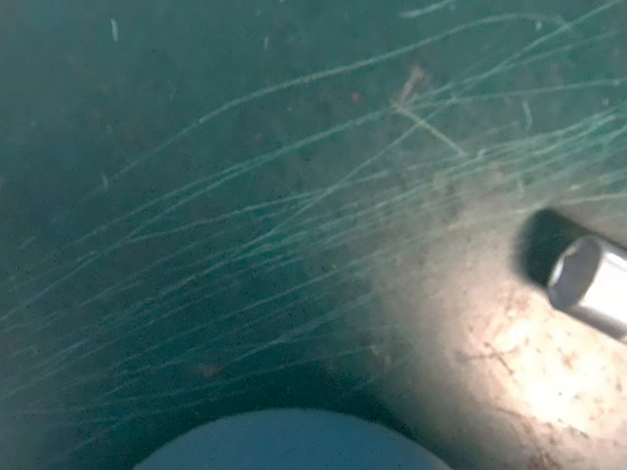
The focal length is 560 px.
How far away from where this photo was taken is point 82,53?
8.7 cm

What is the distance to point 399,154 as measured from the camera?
0.093 m

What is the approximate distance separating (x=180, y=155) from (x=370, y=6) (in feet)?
0.124

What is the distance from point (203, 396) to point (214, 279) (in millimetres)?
21

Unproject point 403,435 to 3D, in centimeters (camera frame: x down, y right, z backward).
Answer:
(3.4, 1.6, -10.6)

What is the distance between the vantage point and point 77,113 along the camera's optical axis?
0.089 meters

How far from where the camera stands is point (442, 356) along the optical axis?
0.336ft

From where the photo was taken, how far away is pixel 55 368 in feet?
0.330

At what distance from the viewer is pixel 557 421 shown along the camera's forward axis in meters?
0.106

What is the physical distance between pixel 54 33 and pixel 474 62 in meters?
0.067

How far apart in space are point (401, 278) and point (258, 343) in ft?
0.090

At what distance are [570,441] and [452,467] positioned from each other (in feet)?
0.071

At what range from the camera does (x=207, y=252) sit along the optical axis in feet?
0.316

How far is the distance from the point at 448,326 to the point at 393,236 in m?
0.018

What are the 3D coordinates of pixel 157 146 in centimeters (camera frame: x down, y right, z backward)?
(-1.4, -2.6, -9.1)

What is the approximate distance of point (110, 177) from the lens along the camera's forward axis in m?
0.092

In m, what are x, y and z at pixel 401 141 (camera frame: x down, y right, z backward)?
(-0.015, 0.014, -0.093)

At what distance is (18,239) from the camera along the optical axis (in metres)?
0.094
